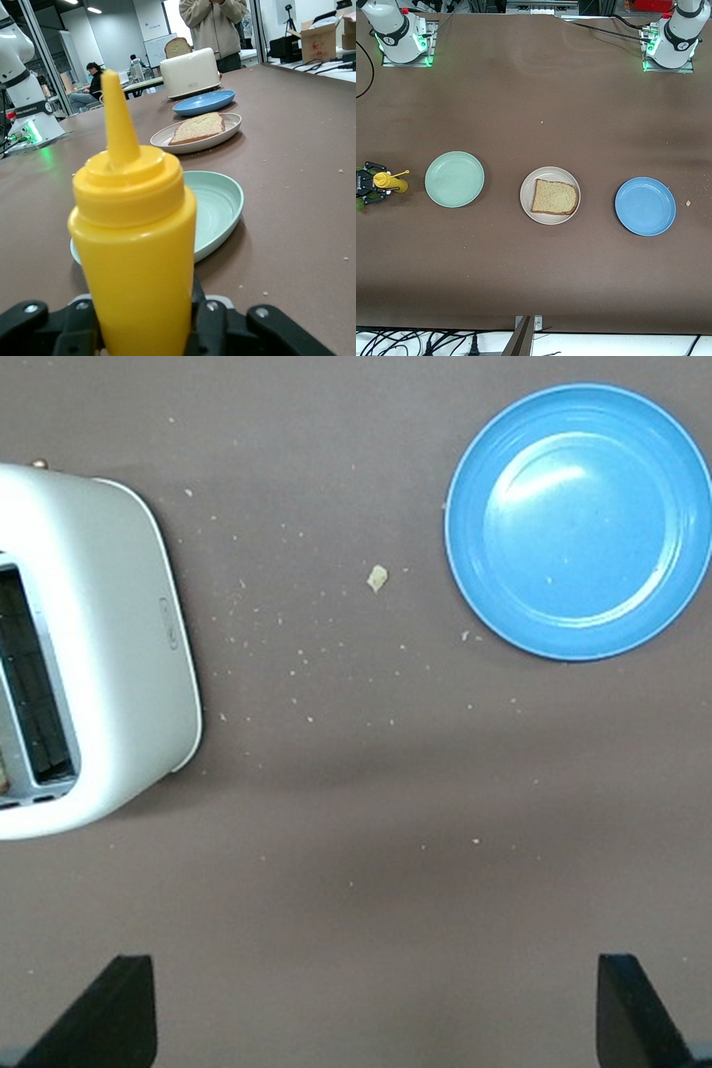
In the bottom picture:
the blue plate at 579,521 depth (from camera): 0.547 metres
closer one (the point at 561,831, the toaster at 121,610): The toaster at 121,610
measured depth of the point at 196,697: 0.593 metres
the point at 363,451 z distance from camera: 0.563 metres
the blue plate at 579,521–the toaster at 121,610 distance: 0.331 metres
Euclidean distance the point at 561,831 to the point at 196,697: 0.311 metres
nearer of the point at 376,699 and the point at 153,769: The point at 153,769
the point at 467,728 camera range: 0.596 metres
